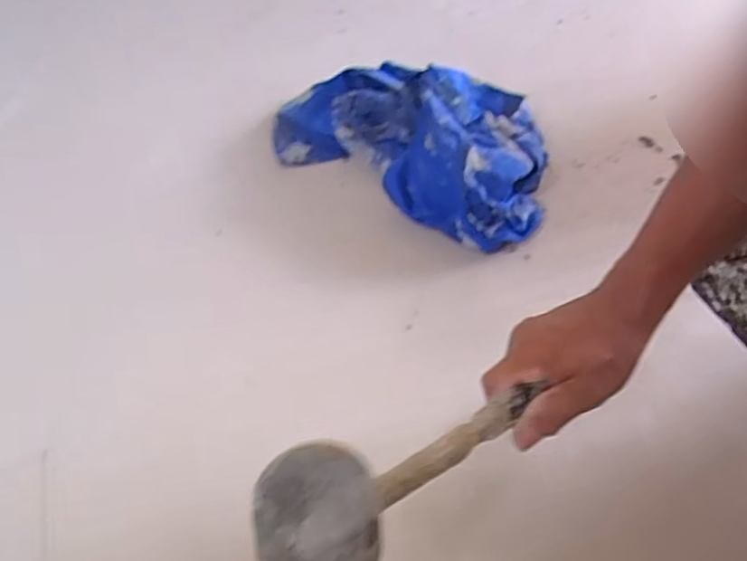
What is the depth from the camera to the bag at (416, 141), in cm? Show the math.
Edge pixels: (283, 104), (542, 219)
Physical span parallel to the image plane ≈ 33.3 cm
Apparent span = √((542 - 283)² + (219 - 104)²) = 283 px
Focal length ≈ 610 px
Distance = focal length · physical span / apparent span = 610 · 33.3 / 283 = 71.8 cm
